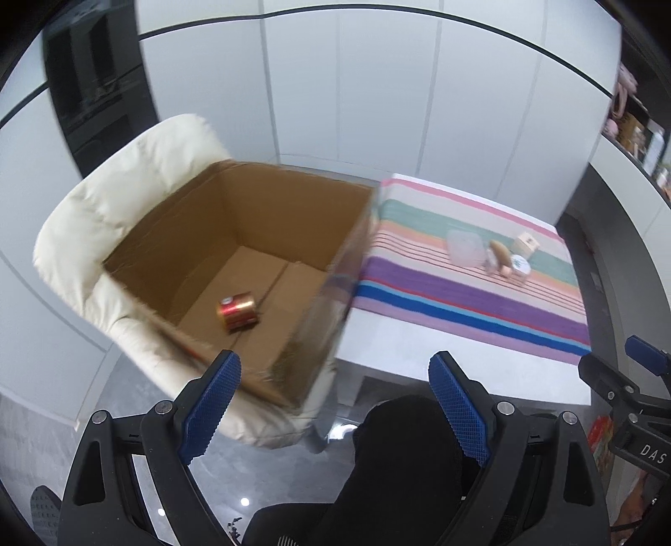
The distance from the camera to the spot at (224, 365) is 3.7 inches.
With the spot at (249, 287) set to zero depth, the spot at (289, 74) sits at 21.9 inches.
The Euclidean distance from the spot at (194, 397) to the spot at (289, 74) measures 61.2 inches.
The distance of the spot at (531, 334) from the spot at (224, 365) is about 20.4 inches.
The spot at (531, 334) is at a depth of 15.1 inches.
The 3D distance between the spot at (274, 414) and the spot at (249, 287) comes to 10.4 inches.
Judging by eye, the spot at (194, 397) is 2.9 inches from the camera.
The camera is separated from the spot at (274, 414) by 12.4 inches.
